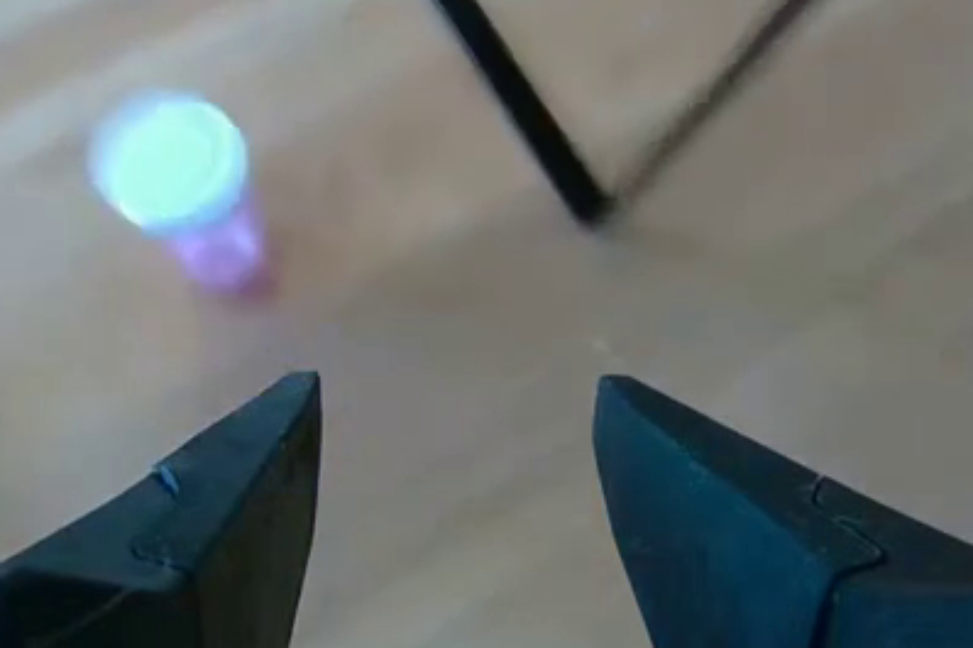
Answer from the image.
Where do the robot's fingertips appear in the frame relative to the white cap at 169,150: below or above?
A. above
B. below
B
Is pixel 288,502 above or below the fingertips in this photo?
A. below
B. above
A
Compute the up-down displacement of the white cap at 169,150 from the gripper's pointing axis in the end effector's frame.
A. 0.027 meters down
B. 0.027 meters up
B
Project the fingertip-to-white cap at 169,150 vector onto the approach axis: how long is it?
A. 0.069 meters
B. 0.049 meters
B
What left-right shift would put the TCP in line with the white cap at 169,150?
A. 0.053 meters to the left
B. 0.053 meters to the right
A
